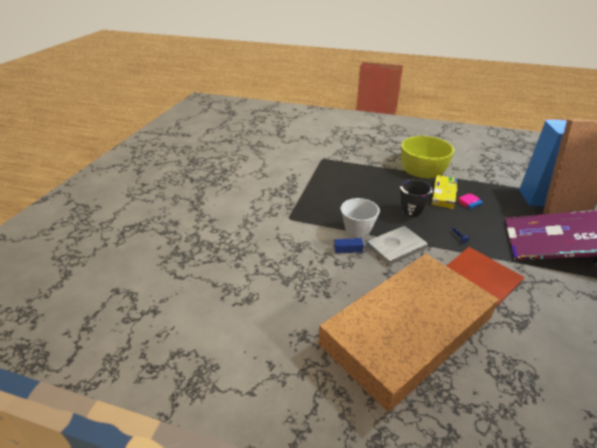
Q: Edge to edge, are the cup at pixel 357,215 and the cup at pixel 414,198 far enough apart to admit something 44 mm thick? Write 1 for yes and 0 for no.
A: 1
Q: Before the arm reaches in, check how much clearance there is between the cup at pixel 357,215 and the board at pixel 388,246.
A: about 18 mm
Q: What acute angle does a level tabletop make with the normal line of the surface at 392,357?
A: about 90 degrees
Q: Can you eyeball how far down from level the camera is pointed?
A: about 37 degrees
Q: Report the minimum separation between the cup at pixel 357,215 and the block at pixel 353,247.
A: about 16 mm
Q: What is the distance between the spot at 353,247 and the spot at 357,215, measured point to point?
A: about 88 mm
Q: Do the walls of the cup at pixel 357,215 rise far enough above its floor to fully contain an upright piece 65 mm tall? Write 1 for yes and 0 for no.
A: 0
